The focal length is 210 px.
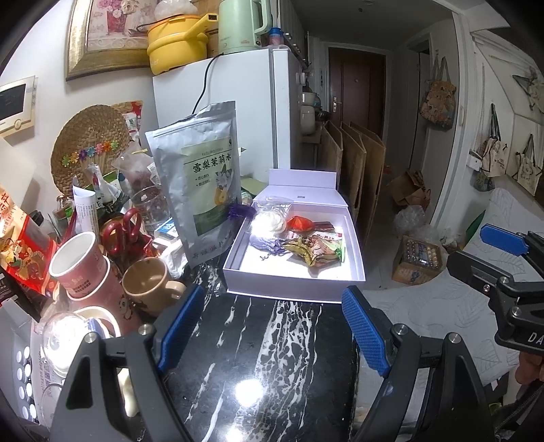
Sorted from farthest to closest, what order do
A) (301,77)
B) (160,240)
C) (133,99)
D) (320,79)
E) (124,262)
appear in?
(320,79) > (301,77) > (133,99) > (160,240) > (124,262)

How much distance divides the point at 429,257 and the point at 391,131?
2.44 m

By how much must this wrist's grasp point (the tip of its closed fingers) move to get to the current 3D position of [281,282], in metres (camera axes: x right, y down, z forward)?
(0.016, 0.043, 0.175)

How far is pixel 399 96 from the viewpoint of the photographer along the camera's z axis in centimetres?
207.2

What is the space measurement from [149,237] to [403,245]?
1.35 m

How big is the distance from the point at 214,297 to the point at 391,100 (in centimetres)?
349.3

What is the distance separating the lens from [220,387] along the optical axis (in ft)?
0.69

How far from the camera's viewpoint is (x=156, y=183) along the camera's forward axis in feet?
1.46

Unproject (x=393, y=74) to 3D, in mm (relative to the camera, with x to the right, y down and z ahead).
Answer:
(1822, -2301, 2040)

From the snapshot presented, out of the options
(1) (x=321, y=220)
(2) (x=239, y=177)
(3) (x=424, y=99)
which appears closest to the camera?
(2) (x=239, y=177)

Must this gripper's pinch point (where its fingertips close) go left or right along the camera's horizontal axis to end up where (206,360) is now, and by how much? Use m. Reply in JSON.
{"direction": "left", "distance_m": 0.091}

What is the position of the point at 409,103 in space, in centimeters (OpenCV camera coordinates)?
(179.4, -163.9, 189.3)

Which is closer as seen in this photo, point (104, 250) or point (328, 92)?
point (104, 250)

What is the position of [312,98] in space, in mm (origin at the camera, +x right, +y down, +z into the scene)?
(273, -861, 1155)

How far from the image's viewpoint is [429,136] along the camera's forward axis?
1.38 m

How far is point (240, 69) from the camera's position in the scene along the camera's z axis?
48.8 centimetres

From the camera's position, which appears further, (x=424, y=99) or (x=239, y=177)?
(x=424, y=99)

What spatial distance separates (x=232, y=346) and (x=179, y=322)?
23.4 centimetres

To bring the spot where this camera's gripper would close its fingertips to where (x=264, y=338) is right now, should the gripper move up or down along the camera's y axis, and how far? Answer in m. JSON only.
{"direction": "down", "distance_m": 0.124}

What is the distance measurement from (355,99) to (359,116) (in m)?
0.30

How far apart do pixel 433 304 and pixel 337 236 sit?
1.300 ft

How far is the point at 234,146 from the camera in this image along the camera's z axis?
0.39 metres

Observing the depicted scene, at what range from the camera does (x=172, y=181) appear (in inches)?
11.54

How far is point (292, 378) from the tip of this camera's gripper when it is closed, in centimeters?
18.8

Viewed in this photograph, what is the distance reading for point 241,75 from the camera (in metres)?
0.50

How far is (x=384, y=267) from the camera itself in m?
1.31

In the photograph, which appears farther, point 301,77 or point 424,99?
point 424,99
